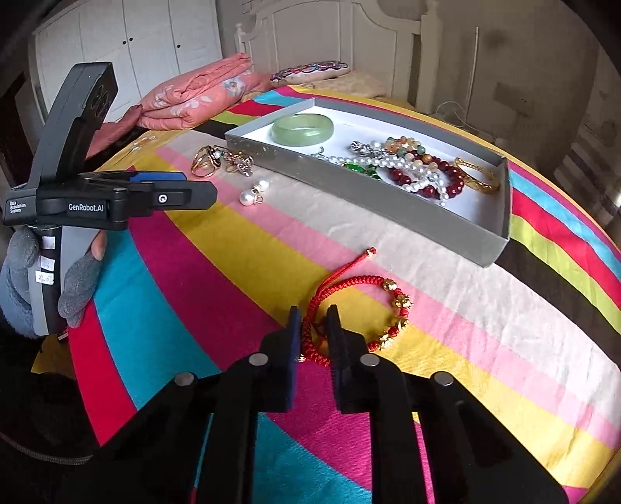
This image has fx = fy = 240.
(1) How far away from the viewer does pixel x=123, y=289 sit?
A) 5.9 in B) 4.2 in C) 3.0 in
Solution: A
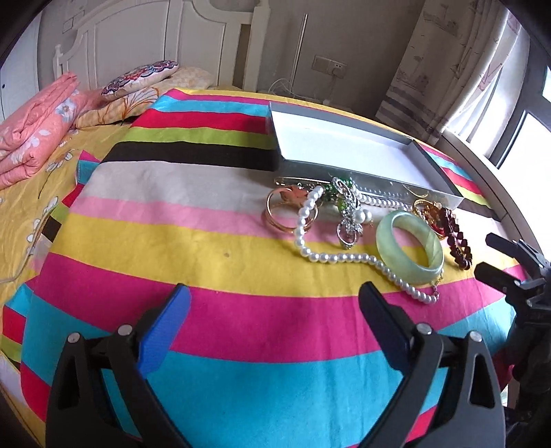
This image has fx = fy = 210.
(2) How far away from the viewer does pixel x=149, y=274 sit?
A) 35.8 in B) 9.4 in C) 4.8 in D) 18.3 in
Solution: C
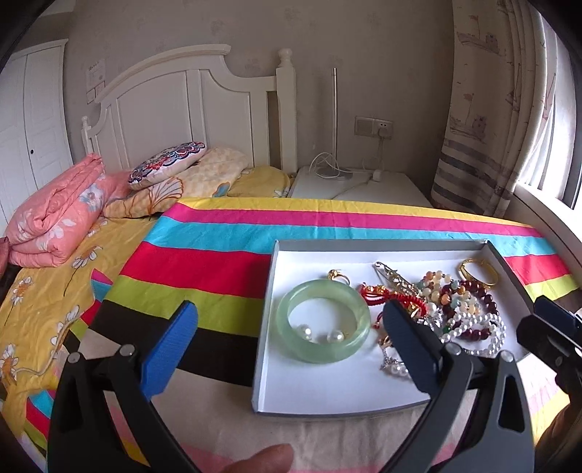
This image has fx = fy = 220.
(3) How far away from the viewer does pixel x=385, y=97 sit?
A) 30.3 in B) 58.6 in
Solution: A
